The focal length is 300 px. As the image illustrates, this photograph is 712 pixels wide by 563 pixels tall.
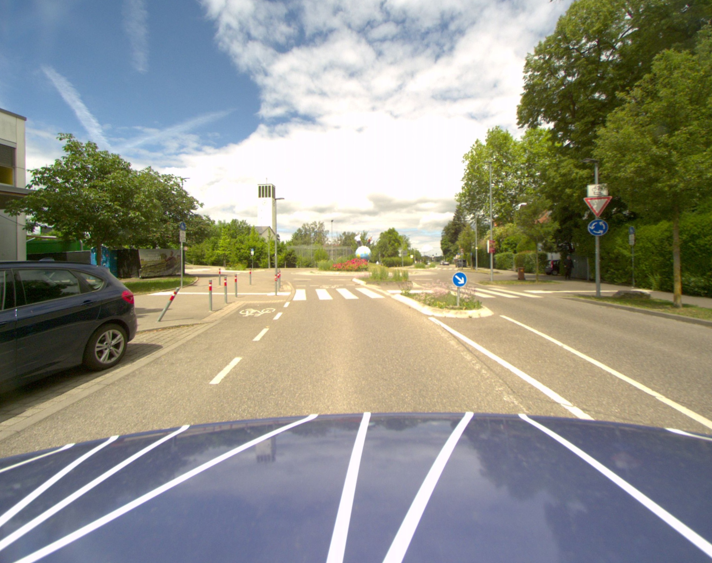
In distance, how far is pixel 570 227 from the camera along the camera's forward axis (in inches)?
843

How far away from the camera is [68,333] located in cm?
399

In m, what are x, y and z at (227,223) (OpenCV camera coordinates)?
(-25.41, -11.60, 60.64)

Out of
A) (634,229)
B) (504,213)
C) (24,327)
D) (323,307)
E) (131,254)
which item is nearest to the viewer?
(24,327)

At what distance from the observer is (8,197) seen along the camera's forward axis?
46.0 ft

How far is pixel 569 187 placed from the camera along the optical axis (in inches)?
705

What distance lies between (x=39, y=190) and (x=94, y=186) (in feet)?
10.1

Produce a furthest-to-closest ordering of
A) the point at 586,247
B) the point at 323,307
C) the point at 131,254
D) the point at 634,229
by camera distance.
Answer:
1. the point at 131,254
2. the point at 586,247
3. the point at 634,229
4. the point at 323,307

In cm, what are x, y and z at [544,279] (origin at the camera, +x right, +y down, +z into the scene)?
(1506, -22, 2350)

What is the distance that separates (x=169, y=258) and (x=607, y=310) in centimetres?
2523

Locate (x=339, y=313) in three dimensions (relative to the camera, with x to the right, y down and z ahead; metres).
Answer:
(-0.46, 0.95, 9.21)

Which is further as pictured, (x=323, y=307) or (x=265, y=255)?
(x=265, y=255)

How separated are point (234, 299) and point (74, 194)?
7032 mm

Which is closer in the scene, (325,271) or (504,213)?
(325,271)

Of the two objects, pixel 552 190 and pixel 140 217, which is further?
pixel 552 190

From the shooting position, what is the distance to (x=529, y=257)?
1204 inches

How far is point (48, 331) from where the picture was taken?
379 centimetres

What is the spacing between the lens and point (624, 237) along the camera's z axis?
15.9 m

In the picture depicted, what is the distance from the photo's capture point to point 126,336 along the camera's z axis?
497 centimetres

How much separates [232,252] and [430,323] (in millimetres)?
51389

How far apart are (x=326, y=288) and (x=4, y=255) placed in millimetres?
19489

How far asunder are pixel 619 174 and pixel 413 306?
7.16 metres

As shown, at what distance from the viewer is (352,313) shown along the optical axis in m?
9.16
